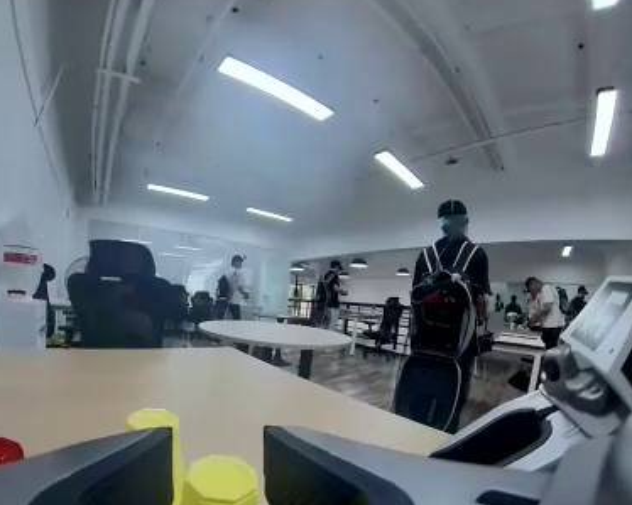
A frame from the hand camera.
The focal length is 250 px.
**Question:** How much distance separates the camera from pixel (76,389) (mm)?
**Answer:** 271 mm.

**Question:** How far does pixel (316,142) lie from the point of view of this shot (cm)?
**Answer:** 452.4 cm.

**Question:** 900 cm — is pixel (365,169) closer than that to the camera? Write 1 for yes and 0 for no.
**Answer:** 1

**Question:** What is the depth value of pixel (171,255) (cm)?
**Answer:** 471.7 cm.

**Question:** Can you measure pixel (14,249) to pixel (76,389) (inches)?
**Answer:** 50.6 in.

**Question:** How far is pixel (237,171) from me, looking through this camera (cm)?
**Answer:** 528.0 cm.

